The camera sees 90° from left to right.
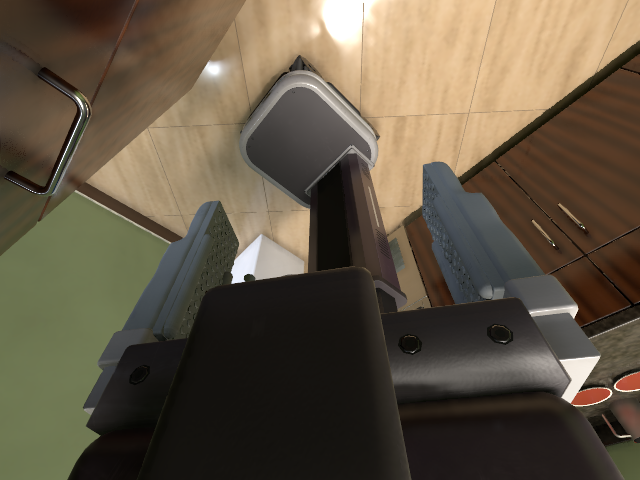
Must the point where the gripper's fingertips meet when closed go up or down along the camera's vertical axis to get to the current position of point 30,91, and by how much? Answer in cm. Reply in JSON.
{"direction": "up", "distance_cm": 10.1}

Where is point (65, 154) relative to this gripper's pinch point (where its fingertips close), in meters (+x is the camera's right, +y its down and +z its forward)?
(-0.231, -0.061, 0.133)

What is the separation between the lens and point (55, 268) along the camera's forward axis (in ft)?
4.029

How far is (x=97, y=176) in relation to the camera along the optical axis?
1.511 meters

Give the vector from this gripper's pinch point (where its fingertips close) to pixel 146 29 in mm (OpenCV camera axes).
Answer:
(-212, -239, 232)

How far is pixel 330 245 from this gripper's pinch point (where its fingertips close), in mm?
727

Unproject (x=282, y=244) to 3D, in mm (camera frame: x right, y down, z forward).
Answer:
(-207, 25, 1777)

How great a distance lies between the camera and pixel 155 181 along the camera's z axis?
1528mm

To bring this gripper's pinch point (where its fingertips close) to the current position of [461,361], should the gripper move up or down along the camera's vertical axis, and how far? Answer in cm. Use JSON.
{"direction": "down", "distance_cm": 3.9}

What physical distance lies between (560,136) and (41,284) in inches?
77.62

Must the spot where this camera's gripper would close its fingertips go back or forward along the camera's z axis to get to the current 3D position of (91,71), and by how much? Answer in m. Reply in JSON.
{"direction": "forward", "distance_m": 0.171}

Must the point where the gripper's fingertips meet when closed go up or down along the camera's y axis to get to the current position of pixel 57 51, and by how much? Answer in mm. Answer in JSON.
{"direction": "up", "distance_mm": 132}

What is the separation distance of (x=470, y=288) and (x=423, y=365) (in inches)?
1.93

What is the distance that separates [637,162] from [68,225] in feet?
6.683

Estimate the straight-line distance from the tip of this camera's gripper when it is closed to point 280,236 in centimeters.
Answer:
159.8

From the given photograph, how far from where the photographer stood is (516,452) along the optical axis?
0.160 feet

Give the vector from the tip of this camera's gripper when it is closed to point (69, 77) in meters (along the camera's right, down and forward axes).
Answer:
(-0.232, -0.133, 0.138)

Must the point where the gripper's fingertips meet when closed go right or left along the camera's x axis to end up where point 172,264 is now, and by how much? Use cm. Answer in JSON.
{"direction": "left", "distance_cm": 5.6}

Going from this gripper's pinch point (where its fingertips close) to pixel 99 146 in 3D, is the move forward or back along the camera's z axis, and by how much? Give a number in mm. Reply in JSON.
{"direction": "forward", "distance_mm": 371}

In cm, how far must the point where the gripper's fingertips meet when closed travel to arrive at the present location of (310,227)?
90.0
